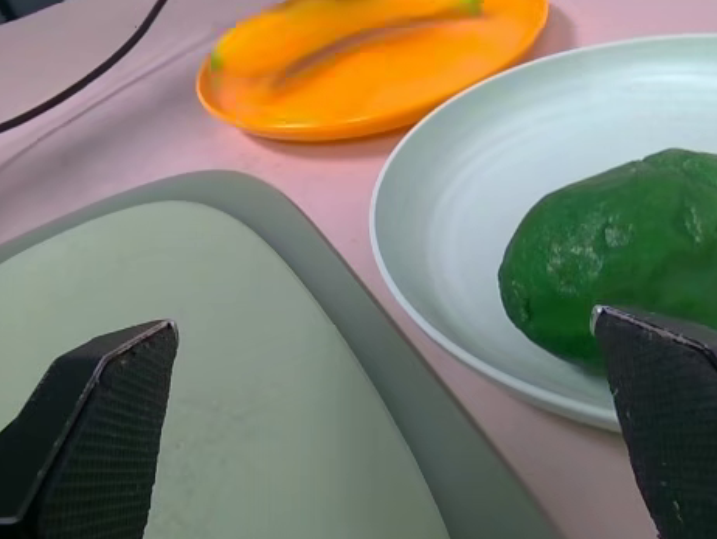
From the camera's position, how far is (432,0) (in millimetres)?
383

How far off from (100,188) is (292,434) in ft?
0.704

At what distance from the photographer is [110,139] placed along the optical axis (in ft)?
1.228

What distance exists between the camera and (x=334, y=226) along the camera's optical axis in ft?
0.839

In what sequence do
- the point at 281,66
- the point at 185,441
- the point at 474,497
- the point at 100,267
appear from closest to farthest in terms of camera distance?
the point at 474,497, the point at 185,441, the point at 100,267, the point at 281,66

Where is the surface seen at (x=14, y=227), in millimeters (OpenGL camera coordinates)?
(-186, 23, -321)

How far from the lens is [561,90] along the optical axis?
0.897 feet

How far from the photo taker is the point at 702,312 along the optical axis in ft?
0.517

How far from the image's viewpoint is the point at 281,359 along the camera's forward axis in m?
0.202

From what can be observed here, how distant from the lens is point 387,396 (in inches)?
7.20

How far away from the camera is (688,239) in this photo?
153mm

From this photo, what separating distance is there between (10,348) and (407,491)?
0.175 meters

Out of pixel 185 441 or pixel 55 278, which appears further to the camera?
pixel 55 278

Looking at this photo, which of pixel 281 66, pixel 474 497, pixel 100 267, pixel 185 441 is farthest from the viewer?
pixel 281 66

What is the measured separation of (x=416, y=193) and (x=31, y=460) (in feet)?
0.649

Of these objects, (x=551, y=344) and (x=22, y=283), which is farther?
(x=22, y=283)

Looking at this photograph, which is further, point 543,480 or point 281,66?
point 281,66

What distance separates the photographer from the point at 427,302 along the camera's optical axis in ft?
0.648

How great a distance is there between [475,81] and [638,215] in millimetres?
153

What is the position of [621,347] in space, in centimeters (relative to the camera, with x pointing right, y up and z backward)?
(4.0, -1.2, -9.5)

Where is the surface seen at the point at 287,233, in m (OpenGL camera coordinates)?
(-0.030, 0.015, -0.255)

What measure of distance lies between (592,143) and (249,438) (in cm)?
17.5

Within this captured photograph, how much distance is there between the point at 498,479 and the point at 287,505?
56 mm
